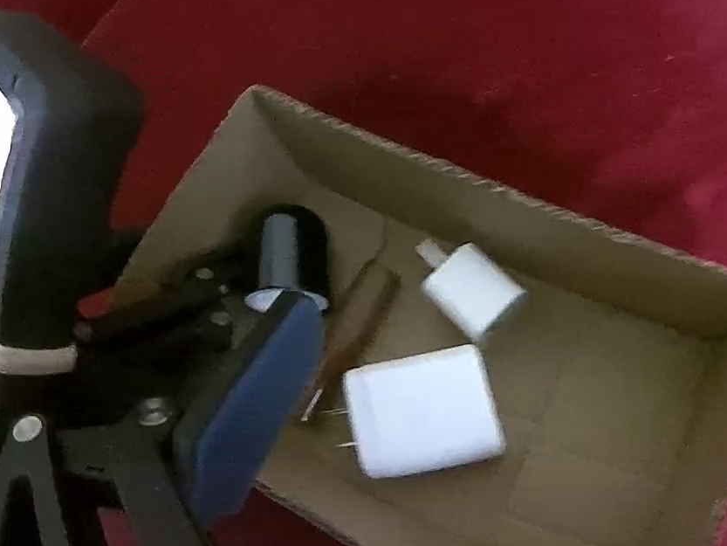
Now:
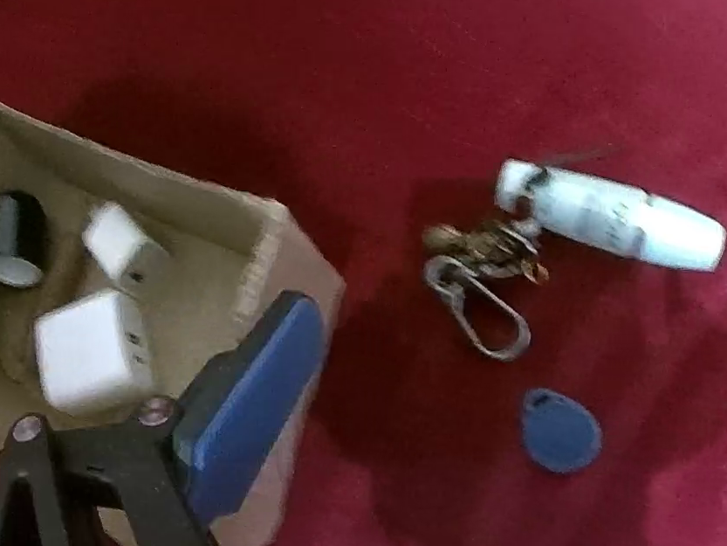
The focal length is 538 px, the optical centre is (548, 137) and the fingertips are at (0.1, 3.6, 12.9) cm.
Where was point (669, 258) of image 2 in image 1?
out of view
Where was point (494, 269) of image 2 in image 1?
out of view
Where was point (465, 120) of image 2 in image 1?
out of view
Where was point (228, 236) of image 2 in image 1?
[636, 297]
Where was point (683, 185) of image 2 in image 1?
out of view
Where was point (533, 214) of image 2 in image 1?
out of view
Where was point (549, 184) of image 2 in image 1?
out of view
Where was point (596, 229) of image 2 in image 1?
out of view
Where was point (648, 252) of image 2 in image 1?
out of view
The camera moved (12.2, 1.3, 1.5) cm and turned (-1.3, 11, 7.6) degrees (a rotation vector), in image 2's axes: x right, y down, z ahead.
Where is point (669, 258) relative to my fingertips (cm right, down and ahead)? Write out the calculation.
Match in image 1: out of view, so can't triangulate
Depth ≈ 19.8 cm
Right of the camera ≈ 4.6 cm
Down from the camera ≈ 4.6 cm
Offset = (right, down, depth) − fingertips = (4.6, 4.6, 19.8) − (0.1, 3.6, 12.9) = (4.5, 1.0, 6.9) cm
Would the fingertips close on that exact spot? no
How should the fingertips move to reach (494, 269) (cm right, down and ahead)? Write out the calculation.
Match in image 1: out of view, so can't triangulate
Depth ≈ 19.8 cm
Right of the camera ≈ -2.1 cm
Down from the camera ≈ 5.0 cm
Offset = (right, down, depth) − fingertips = (-2.1, 5.0, 19.8) − (0.1, 3.6, 12.9) = (-2.2, 1.4, 6.9) cm
Would the fingertips close on that exact spot? no
